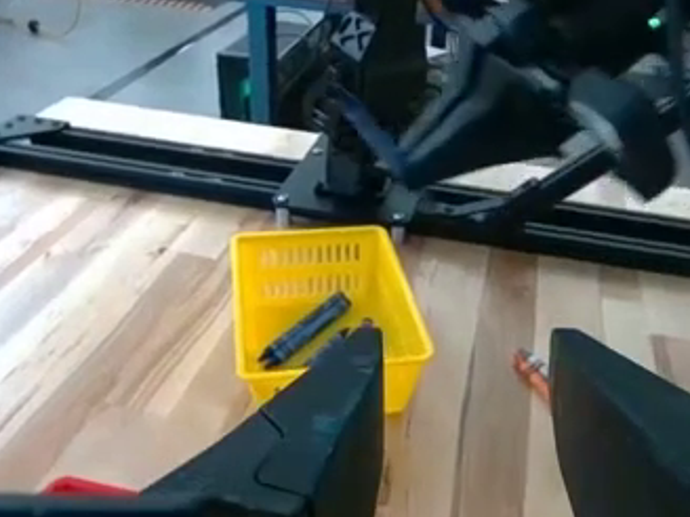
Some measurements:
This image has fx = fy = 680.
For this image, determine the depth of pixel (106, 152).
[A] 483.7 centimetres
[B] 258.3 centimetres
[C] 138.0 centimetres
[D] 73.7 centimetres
D
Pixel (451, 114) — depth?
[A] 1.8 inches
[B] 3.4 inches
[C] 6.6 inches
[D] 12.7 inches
D
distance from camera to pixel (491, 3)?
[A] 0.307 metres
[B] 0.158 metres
A
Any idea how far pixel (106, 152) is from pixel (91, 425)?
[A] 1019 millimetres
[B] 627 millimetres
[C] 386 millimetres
C
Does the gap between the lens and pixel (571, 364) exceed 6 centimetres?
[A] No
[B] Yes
B
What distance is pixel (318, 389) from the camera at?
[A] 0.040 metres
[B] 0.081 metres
B
